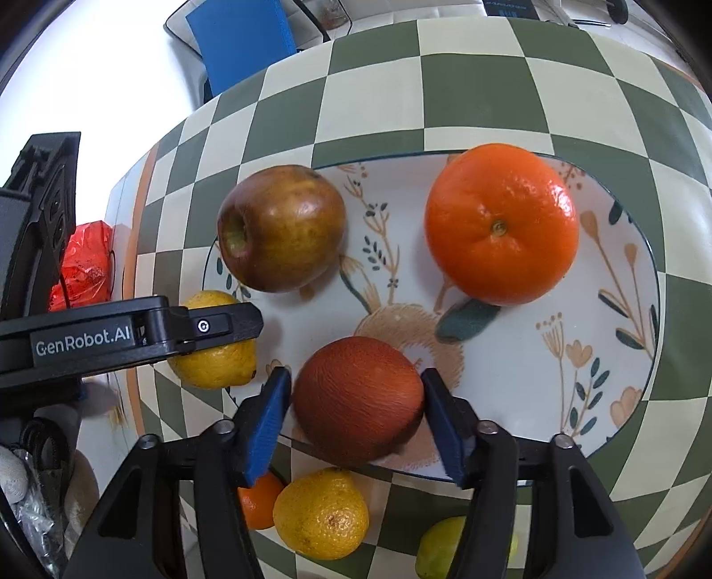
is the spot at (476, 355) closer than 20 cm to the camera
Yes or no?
yes
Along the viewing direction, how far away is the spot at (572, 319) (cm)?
Close to 9.9 cm.
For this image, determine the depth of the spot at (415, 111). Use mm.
Approximately 139 mm.
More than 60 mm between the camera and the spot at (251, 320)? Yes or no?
yes
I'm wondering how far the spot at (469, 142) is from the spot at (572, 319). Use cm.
Close to 10.9 cm.
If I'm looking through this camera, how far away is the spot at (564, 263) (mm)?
The depth is 72 mm.
